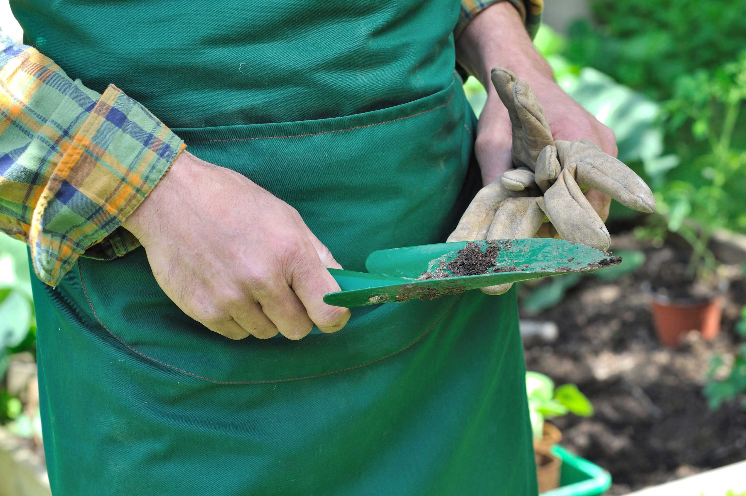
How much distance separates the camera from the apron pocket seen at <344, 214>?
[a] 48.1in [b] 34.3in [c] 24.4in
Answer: c
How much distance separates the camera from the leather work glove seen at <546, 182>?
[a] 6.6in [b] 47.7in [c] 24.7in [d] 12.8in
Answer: c
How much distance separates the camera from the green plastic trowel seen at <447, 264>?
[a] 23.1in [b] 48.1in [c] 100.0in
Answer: a
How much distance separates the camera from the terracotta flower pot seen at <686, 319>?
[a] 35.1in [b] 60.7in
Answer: b
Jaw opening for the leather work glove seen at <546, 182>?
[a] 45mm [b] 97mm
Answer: b
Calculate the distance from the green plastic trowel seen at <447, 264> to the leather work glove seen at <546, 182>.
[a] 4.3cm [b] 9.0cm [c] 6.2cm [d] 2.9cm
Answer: b
